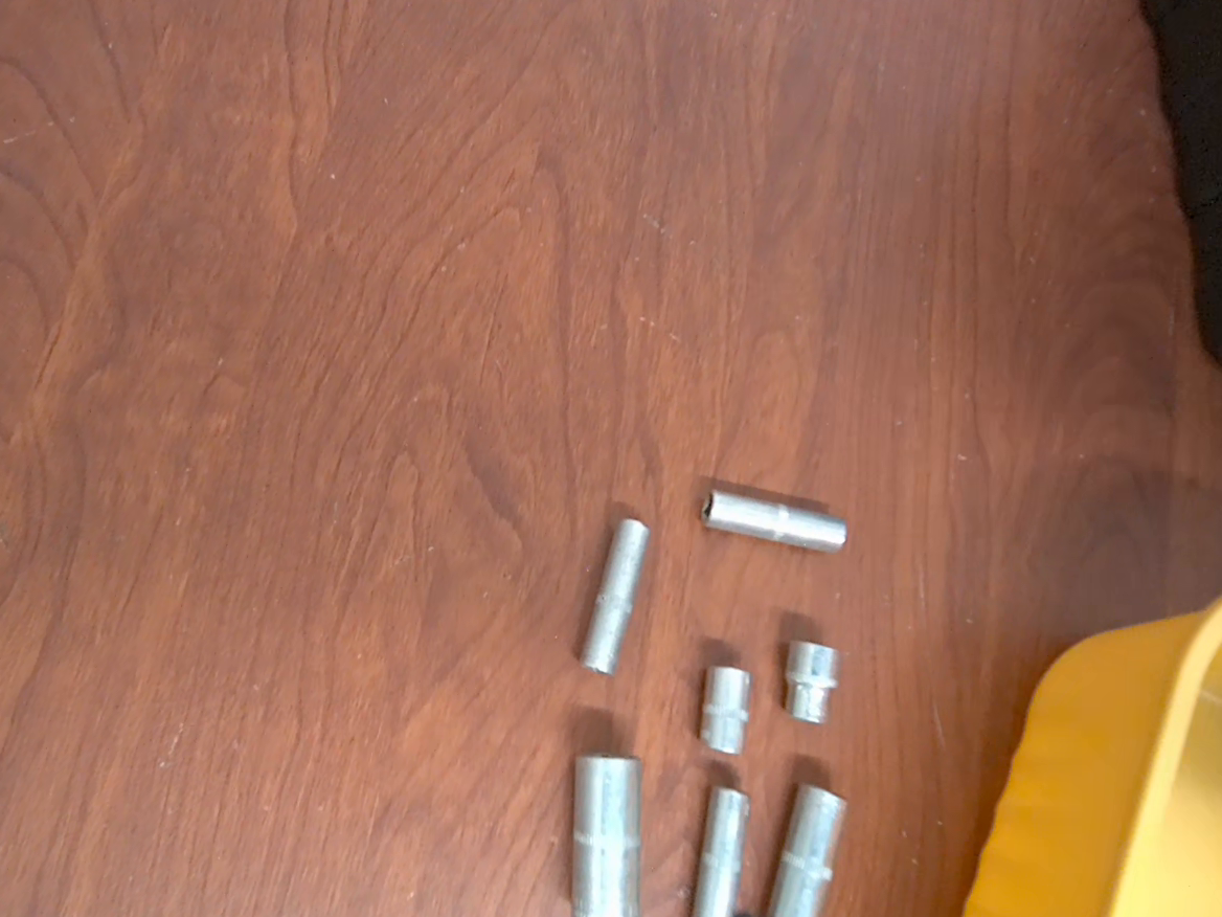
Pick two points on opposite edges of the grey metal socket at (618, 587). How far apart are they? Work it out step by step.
Actual size ≈ 4.7 cm
Edges: (597, 671), (635, 521)
Apparent size = √((635 − 597)² + (671 − 521)²) = 155 px
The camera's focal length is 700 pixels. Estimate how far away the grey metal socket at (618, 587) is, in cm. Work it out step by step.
Distance = focal length × actual size / apparent size = 700 × 4.7 / 155 = 21.2 cm
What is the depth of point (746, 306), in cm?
26.1
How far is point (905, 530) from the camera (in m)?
0.252
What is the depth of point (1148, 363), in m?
0.274
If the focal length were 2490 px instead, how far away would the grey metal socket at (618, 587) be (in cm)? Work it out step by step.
Distance = focal length × actual size / apparent size = 2490 × 4.7 / 155 = 75.5 cm
